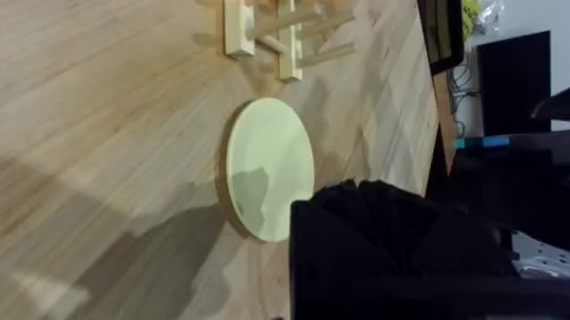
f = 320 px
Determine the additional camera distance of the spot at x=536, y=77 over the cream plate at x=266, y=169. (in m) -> Approx. 1.648 metres
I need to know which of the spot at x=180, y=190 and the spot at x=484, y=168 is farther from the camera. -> The spot at x=484, y=168
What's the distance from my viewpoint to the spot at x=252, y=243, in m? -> Approx. 0.246 metres
